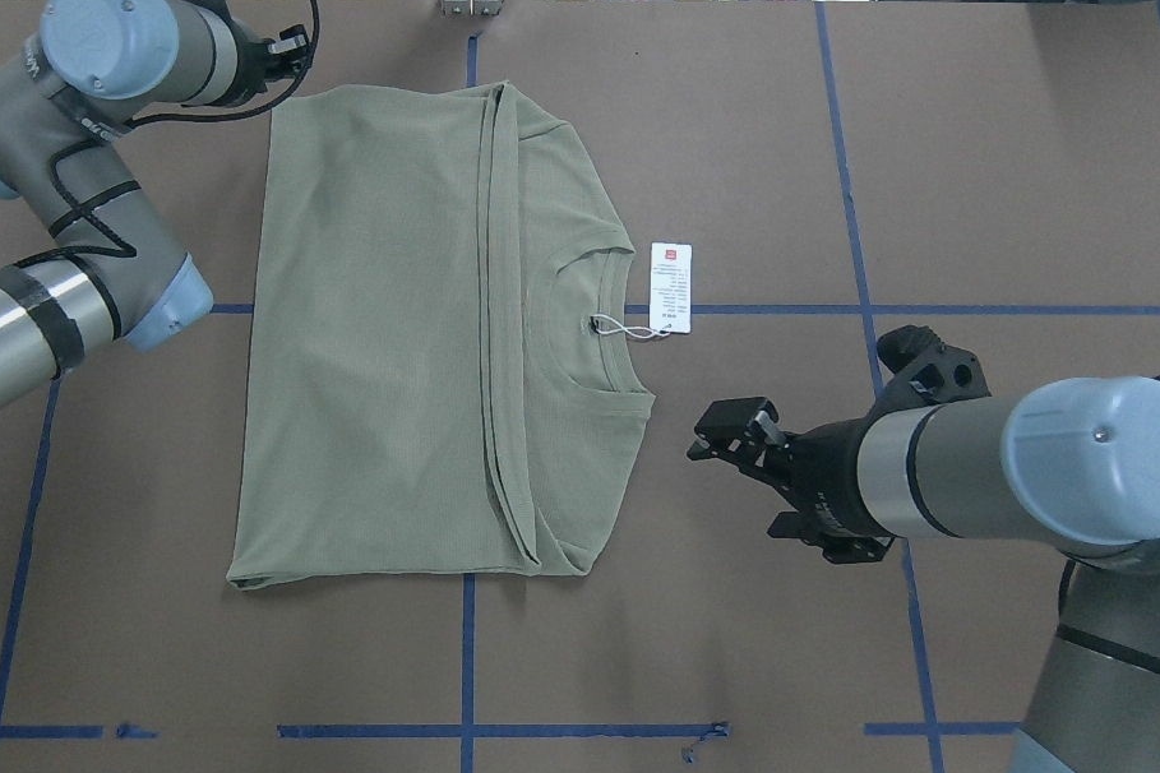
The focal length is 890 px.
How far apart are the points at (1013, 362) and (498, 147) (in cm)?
56.6
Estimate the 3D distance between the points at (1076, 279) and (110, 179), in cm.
92.4
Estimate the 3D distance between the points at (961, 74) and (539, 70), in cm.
48.0
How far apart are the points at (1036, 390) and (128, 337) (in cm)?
59.1
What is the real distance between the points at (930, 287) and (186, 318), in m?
0.719
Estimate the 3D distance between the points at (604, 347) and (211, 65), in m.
0.431
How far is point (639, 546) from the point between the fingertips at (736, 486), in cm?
14.9
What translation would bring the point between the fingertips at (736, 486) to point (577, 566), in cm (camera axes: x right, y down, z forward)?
-11.5, 8.0, 10.1
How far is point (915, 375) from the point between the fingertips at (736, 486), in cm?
17.5
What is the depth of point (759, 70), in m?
1.013
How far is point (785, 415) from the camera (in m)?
0.862
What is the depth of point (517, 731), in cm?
75.9
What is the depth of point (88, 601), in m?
0.791
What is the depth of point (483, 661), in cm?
77.8
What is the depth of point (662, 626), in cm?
78.9
